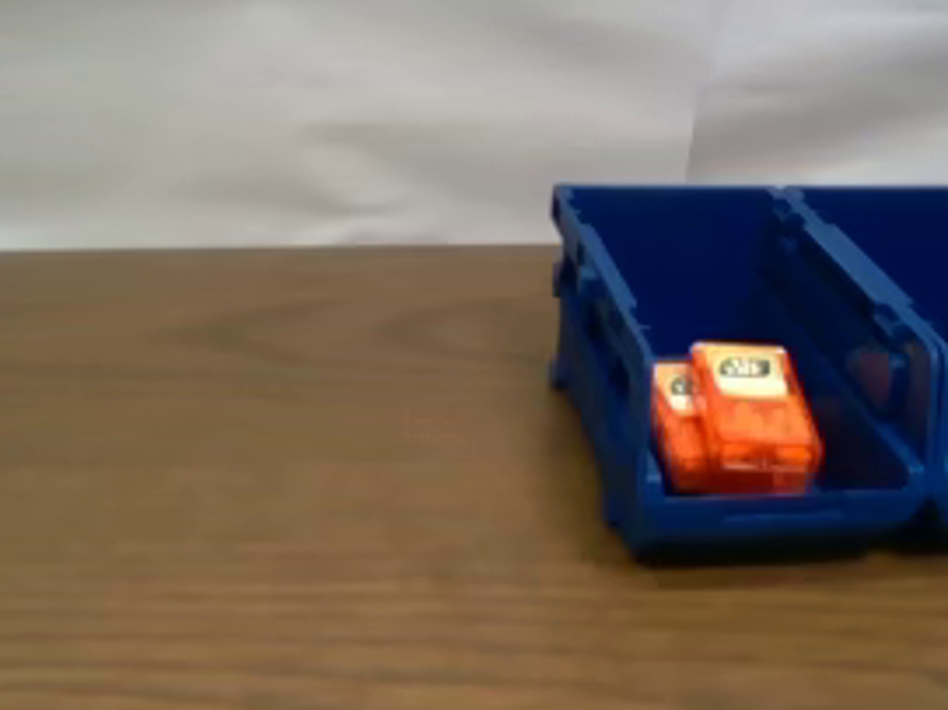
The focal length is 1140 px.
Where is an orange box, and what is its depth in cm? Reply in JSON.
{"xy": [760, 435], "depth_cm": 38.3}
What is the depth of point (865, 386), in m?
0.391
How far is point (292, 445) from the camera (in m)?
0.449
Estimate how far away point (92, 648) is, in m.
0.348
